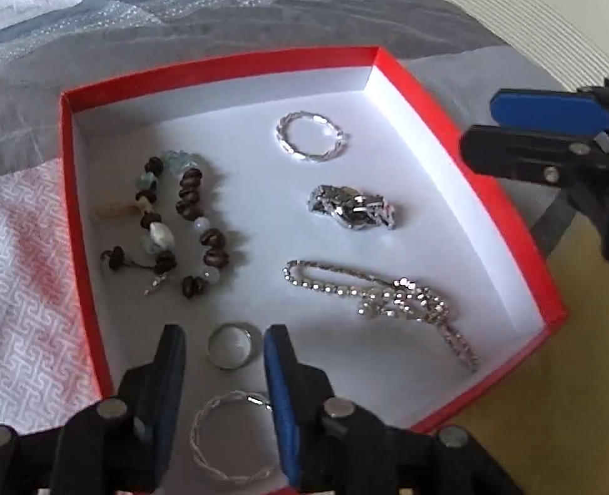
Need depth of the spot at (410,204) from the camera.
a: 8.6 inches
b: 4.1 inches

a

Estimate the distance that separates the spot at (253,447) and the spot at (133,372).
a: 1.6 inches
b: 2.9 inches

b

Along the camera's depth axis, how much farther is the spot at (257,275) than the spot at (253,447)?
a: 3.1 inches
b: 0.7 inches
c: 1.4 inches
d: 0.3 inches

c

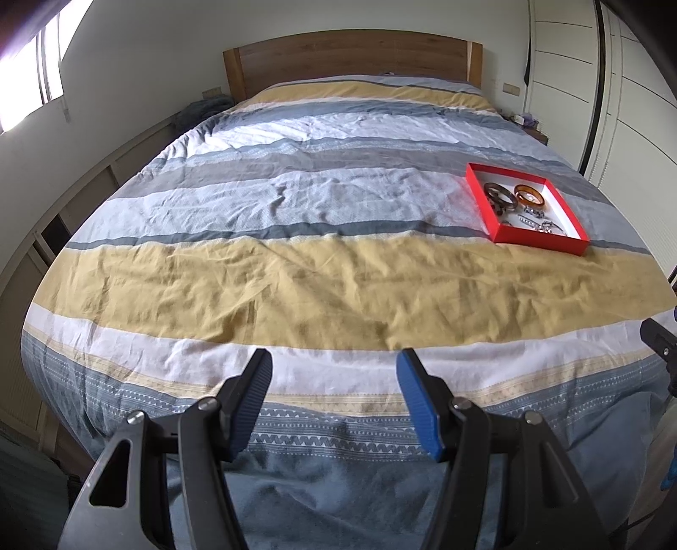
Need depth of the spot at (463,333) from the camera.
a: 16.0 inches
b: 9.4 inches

b

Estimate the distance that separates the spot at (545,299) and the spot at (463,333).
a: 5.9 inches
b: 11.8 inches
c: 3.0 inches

a

